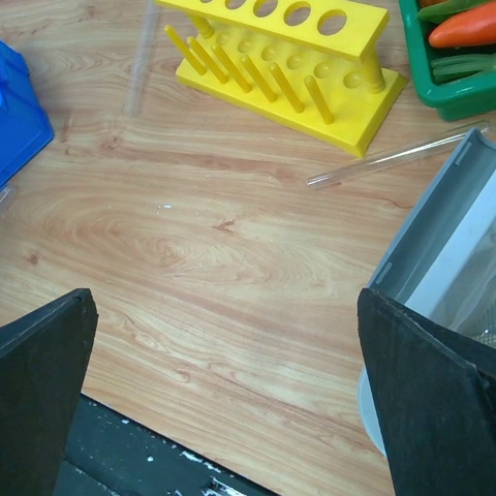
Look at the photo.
Query: Could you tell me how far to the left or right the test tube at column 438, row 144 is from the fingers in meters?
Result: 0.175 m right.
Query: Along the gripper's forward direction, how far do the fingertips have left to the test tube at column 438, row 144 in meters?
Result: 0.207 m.
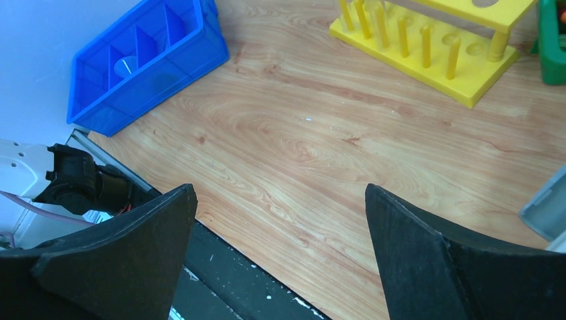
Query: Could you tell me how far to the left or right the yellow holed rack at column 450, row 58 is from the fingers in meters?
Result: 0.185 m right.
Query: Along the gripper's forward direction, how far do the fingertips have left to the yellow holed rack in meters?
Result: 0.192 m.
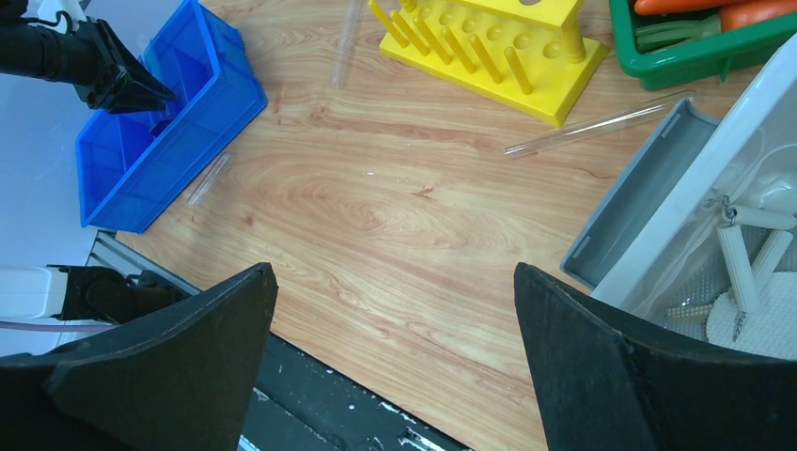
Query: Could you tell me how far to the left or right the small tube at column 731, row 241 is from the fingers in meters?
Result: 0.201 m right.
Query: Along the gripper's forward direction, how far do the fingertips have left to the small tube at column 731, row 241 in meters?
Result: 0.058 m.
